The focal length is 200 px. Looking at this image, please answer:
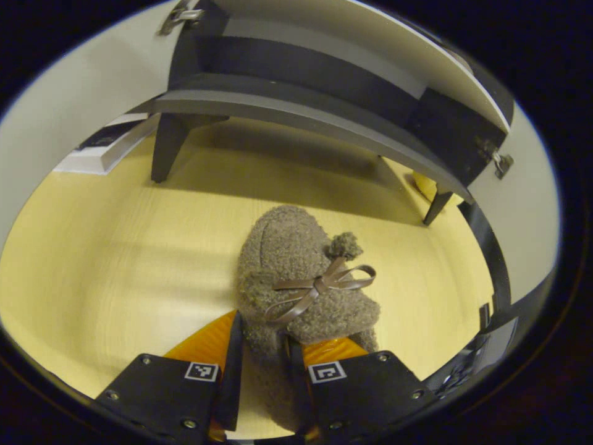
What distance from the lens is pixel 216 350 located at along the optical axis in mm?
76

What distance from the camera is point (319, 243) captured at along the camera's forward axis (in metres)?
0.144

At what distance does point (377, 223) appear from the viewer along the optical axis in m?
0.277

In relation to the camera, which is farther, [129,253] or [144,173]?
[144,173]

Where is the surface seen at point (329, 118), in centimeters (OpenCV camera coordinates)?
(3.2, -9.8, 14.2)

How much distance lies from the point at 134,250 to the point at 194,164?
15.2 centimetres

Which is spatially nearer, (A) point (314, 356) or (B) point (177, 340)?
(A) point (314, 356)

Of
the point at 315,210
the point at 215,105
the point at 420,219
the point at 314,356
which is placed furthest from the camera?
the point at 420,219

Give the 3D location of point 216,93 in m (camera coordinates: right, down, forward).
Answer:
(-0.059, -0.121, 0.119)

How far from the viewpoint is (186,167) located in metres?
0.223

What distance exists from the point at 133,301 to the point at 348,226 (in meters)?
0.255

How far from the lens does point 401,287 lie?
214 mm

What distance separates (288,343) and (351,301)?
0.151ft

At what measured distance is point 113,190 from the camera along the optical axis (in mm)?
163

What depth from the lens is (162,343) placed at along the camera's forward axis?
3.96 inches

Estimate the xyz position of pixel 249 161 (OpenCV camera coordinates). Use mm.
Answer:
(-65, -103, 269)

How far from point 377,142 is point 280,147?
0.210m

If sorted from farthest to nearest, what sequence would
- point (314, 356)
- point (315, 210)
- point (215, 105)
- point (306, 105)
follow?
point (315, 210)
point (306, 105)
point (215, 105)
point (314, 356)

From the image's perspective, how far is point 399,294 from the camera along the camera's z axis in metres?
0.206

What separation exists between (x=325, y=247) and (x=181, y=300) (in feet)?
0.417

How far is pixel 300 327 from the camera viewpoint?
93 mm

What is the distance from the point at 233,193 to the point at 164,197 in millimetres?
83

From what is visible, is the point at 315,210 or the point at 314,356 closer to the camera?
the point at 314,356
